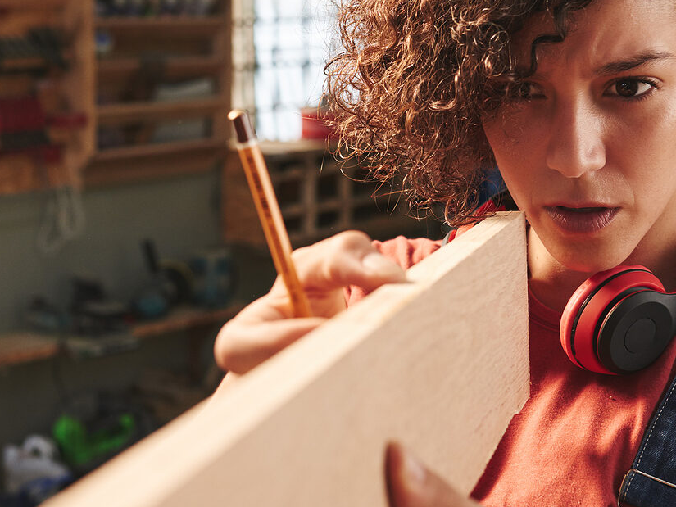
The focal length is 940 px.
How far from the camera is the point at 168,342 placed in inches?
205

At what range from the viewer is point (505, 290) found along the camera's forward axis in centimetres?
89

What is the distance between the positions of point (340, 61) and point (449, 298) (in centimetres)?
70

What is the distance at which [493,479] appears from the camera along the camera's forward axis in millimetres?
994

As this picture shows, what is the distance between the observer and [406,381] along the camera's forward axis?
58cm

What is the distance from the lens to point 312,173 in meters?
4.88

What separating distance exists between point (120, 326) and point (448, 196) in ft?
10.9

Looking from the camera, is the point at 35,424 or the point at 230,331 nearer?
the point at 230,331

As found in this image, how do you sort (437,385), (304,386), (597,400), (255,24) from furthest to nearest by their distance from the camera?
(255,24)
(597,400)
(437,385)
(304,386)

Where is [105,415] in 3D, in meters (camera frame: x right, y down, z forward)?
(-1.12, 0.78, 4.47)

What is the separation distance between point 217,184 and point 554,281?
4378 mm

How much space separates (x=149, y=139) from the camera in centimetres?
479

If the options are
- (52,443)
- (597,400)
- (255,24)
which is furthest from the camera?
(255,24)

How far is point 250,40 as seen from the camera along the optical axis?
17.2 feet

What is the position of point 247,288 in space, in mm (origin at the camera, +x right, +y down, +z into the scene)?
(-522, 204, 5427)

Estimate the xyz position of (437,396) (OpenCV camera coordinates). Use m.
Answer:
(0.07, 0.10, 0.65)

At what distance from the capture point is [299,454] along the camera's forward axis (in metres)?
0.44

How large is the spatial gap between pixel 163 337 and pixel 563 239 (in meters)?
4.40

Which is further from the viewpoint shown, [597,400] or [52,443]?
[52,443]

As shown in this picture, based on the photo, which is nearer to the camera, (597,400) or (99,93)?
(597,400)

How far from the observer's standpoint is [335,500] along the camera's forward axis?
0.48 metres

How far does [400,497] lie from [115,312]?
156 inches

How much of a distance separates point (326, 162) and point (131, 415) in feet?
5.56
